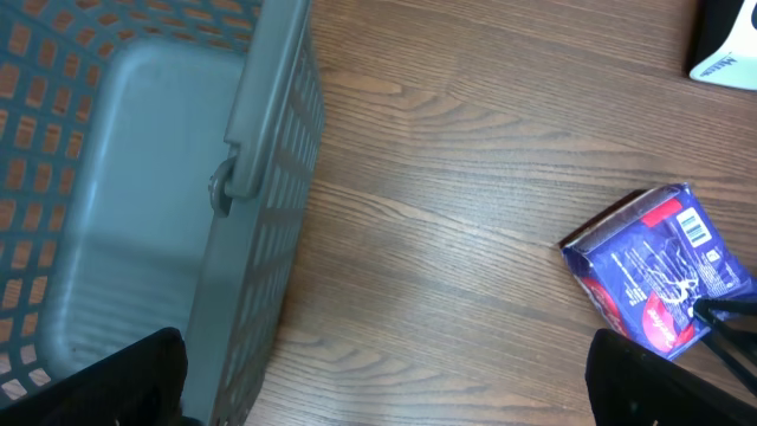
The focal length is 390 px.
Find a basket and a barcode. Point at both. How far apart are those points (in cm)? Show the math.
Basket: pixel (137, 255), depth ≈ 41.3 cm
Barcode: pixel (692, 225), depth ≈ 33.3 cm
Difference across the image ≈ 53.7 cm
Depth difference = 41.3 − 33.3 = 8.0 cm
Straight-line distance = √(difference across the image² + depth difference²) = √(53.7² + 8.0²) = 54.3 cm
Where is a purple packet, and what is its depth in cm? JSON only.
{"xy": [651, 260], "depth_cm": 33.4}
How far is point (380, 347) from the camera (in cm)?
40.8
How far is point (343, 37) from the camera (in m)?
0.421
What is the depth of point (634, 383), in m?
0.070
